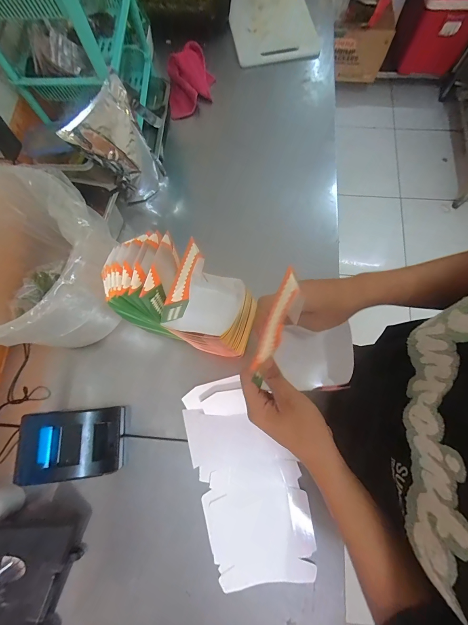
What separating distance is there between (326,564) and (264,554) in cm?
10.6

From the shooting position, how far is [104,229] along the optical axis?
1.468 feet

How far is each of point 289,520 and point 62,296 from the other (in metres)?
0.533

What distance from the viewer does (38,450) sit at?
477mm

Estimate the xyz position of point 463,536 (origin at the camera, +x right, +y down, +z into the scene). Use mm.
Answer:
(185, 180, 229)

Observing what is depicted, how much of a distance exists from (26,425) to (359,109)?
7.625 feet

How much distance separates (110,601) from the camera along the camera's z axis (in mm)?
510

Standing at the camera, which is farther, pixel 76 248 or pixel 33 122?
pixel 33 122

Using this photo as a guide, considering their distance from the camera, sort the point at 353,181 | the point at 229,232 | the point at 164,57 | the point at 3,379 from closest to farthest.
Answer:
the point at 3,379
the point at 164,57
the point at 229,232
the point at 353,181

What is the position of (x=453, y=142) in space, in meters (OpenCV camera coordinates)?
(1.364, -1.053, 1.767)

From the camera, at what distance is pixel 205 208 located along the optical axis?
3.399 feet

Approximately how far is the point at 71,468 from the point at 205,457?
0.741 feet

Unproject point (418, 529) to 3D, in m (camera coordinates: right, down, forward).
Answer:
(0.174, 0.205, 0.269)

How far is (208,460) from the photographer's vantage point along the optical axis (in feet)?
1.755

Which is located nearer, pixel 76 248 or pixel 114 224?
pixel 76 248

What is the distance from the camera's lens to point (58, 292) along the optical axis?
1.251 ft

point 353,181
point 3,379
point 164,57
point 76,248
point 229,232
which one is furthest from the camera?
point 353,181

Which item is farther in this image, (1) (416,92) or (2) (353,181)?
(2) (353,181)

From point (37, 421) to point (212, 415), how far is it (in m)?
0.300

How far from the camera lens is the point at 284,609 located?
0.477m

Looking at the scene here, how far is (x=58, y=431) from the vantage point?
48.7 centimetres

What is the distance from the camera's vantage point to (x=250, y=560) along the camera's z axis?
49.1cm

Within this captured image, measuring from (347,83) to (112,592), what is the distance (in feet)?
7.807
